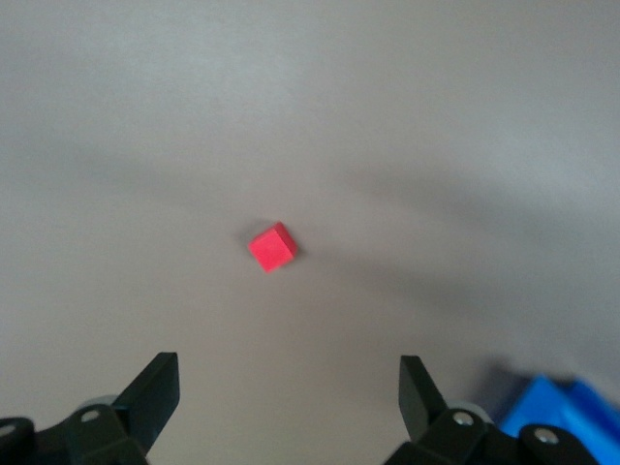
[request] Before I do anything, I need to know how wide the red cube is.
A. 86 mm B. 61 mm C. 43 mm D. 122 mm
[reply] C
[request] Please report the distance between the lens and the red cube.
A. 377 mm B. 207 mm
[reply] A
